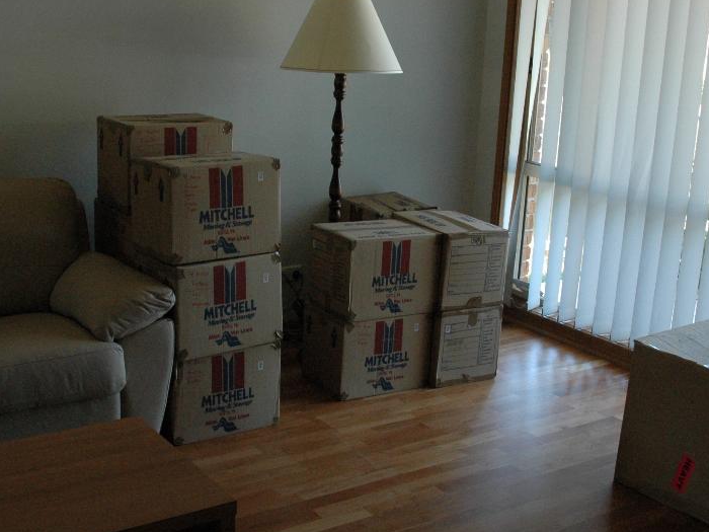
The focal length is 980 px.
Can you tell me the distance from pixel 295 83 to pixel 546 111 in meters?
1.15

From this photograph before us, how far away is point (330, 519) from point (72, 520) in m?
0.95

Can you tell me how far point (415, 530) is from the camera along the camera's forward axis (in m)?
2.77

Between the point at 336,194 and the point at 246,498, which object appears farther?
the point at 336,194

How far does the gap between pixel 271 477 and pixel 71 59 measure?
5.52 feet

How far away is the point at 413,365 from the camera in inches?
151

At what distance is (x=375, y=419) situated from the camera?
3.54 m

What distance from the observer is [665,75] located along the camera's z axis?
12.6ft

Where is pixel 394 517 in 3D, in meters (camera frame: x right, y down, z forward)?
(0.12, 0.73, 2.83)

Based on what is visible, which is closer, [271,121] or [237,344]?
[237,344]

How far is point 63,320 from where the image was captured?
123 inches

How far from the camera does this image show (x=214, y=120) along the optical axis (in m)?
3.50

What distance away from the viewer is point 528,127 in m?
4.51

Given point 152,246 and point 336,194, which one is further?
point 336,194

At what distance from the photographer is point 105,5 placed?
11.8 ft

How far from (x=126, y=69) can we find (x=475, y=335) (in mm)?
1690

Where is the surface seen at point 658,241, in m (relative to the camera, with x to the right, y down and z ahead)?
(1.22, -0.10, 3.97)

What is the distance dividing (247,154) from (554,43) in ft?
5.70

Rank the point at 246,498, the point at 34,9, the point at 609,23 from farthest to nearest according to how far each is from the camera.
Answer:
the point at 609,23 → the point at 34,9 → the point at 246,498

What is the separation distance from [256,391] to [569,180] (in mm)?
1774

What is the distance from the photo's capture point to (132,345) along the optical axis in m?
3.04

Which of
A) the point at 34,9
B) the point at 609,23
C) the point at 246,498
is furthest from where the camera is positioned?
the point at 609,23

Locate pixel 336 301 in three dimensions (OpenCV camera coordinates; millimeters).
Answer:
(-66, 132, 3658)
